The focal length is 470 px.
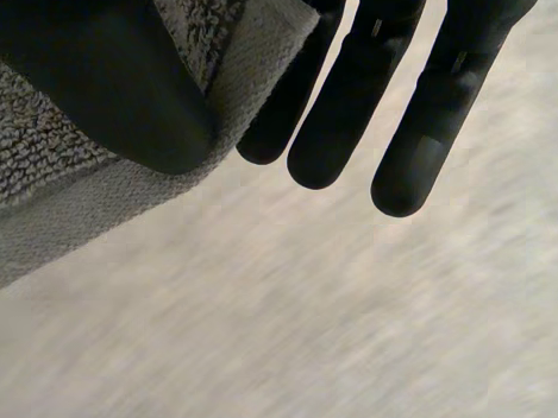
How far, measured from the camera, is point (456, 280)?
679 mm

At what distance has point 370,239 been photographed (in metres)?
0.63

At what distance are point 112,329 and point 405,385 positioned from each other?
1.317ft

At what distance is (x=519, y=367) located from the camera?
0.72 m

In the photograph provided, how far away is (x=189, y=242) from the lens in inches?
21.66

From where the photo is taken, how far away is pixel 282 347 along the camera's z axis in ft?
1.96

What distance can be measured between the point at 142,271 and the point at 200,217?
0.09 meters

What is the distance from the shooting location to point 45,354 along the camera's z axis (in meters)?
0.50

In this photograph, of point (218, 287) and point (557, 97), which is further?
point (557, 97)

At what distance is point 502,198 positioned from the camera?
2.294 ft

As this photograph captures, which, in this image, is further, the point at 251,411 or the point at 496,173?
the point at 496,173

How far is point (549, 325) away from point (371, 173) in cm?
38.8

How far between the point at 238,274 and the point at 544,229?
18.91 inches

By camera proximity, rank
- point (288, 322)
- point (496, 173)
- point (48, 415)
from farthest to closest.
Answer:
point (496, 173), point (288, 322), point (48, 415)

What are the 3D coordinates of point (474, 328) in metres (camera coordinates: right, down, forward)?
(0.282, 0.173, 0.693)

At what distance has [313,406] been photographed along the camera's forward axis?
24.19 inches

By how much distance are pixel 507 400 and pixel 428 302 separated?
0.21 meters

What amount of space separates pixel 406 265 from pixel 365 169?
0.14 metres

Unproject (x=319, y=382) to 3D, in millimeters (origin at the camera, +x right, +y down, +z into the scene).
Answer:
(52, 227, 615)

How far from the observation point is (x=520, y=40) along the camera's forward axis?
0.69 m

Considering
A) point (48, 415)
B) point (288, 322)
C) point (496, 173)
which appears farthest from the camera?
point (496, 173)

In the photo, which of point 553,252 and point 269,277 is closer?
point 269,277

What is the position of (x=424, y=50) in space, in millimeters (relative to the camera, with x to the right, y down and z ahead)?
(197, -216, 641)
